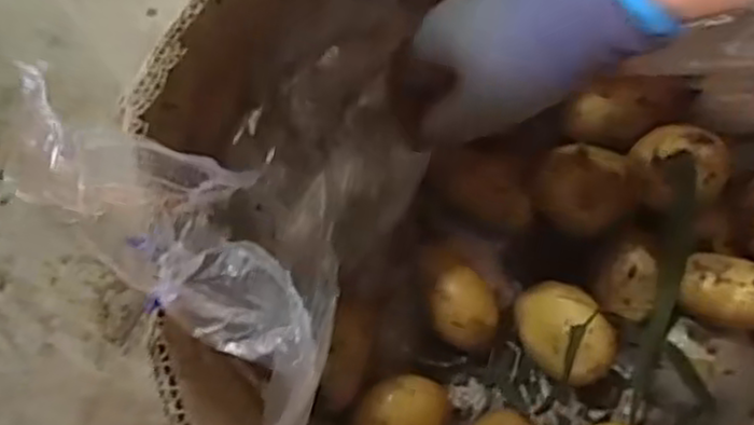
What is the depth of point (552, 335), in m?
0.46
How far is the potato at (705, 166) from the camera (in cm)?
47.2
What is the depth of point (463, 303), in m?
0.47
